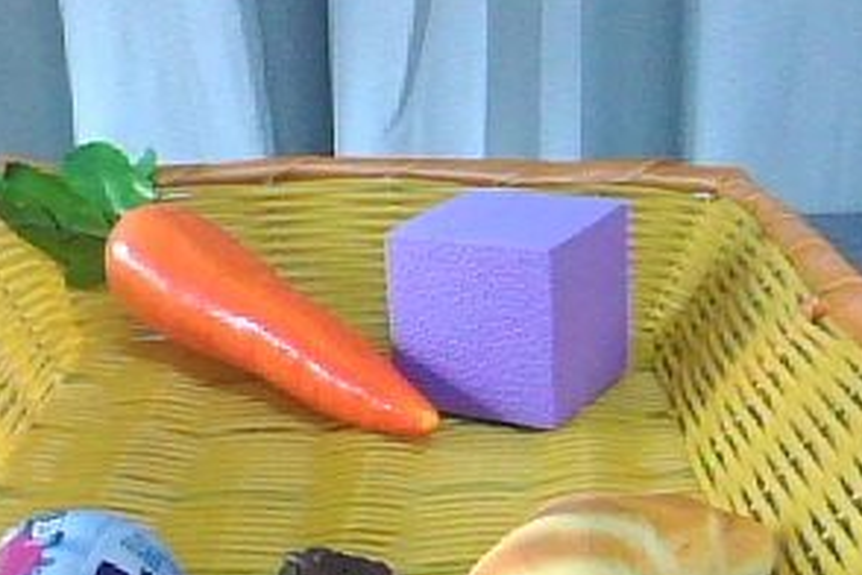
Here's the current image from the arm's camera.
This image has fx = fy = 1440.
Q: What's the minimum gripper opening that fits around the purple cube in cm?
A: 8.0 cm
Q: Give the 3D distance separating the carrot located at column 177, row 265 and the purple cube located at column 508, row 280. Report lengths in cm.
A: 11.5 cm
